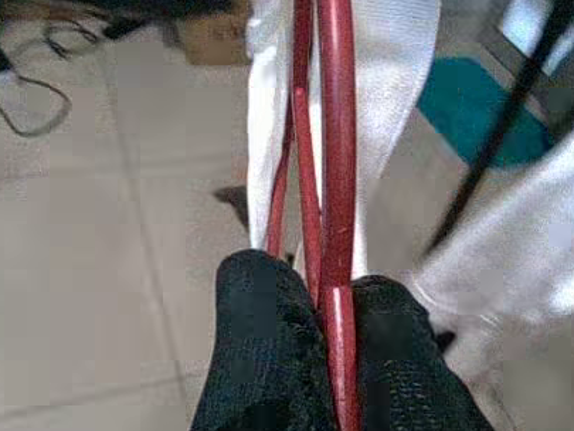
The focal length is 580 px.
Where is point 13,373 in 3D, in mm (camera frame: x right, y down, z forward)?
(-434, 251, 890)

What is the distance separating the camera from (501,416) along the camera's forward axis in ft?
3.259

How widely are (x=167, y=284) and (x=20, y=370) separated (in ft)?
0.913

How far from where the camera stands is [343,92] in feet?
0.261

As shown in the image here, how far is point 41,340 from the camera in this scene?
93.2cm

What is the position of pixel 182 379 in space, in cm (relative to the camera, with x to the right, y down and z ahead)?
(-16.9, 26.4, 91.2)

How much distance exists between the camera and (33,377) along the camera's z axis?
88.9 centimetres

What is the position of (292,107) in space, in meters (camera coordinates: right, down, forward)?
(0.001, -0.025, 0.135)

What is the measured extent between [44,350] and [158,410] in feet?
0.709

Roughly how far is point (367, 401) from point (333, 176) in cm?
3.0

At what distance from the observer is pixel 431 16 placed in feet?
0.447

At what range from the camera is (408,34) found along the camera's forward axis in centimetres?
13.5

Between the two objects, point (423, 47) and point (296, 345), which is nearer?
point (296, 345)

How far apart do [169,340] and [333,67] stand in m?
0.927

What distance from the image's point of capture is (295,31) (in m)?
0.127

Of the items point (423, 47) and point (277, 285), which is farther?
point (423, 47)

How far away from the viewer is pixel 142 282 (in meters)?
1.029

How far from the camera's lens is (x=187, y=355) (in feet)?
3.086

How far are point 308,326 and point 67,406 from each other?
909mm
